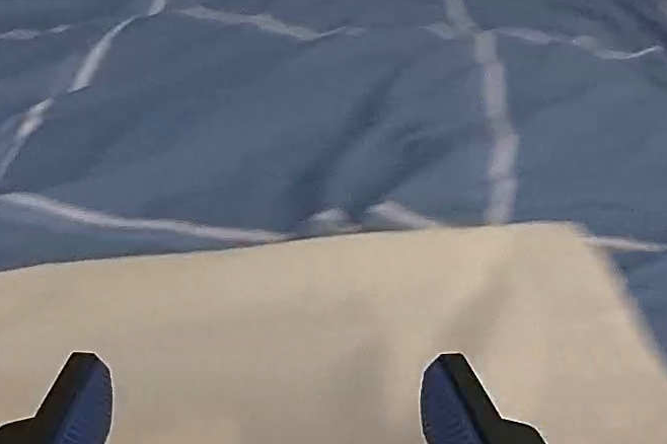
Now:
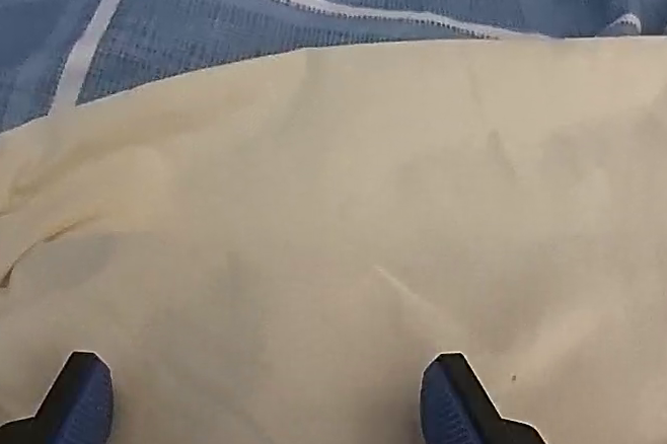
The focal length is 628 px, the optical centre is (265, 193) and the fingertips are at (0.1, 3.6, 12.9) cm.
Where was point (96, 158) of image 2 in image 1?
out of view
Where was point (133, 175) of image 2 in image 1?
out of view
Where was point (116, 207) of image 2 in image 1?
out of view
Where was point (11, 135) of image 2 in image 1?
out of view
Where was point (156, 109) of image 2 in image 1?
out of view
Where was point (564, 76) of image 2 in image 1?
[226, 278]
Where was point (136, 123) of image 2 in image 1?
out of view
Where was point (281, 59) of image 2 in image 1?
[34, 275]
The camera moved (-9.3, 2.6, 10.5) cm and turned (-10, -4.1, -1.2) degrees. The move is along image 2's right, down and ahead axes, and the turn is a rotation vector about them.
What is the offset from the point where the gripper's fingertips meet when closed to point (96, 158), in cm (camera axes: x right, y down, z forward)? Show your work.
In image 1: out of view, so can't triangulate
Estimated depth ≈ 16.0 cm
Right of the camera = (x − centre x) × depth / focal length = (96 − 265) × 16.0 / 628 = -4.3 cm
Down from the camera = (y − centre y) × depth / focal length = (158 − 193) × 16.0 / 628 = -0.9 cm
From the fingertips = (right, down, depth) − fingertips = (-4.3, -0.9, 16.0) − (0.1, 3.6, 12.9) = (-4.4, -4.5, 3.1) cm
Between the fingers? no
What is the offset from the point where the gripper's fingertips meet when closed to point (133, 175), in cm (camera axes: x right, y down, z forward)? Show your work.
In image 1: out of view, so can't triangulate
Estimated depth ≈ 15.6 cm
Right of the camera = (x − centre x) × depth / focal length = (133 − 265) × 15.6 / 628 = -3.3 cm
Down from the camera = (y − centre y) × depth / focal length = (175 − 193) × 15.6 / 628 = -0.4 cm
From the fingertips = (right, down, depth) − fingertips = (-3.3, -0.4, 15.6) − (0.1, 3.6, 12.9) = (-3.4, -4.0, 2.7) cm
Between the fingers? no
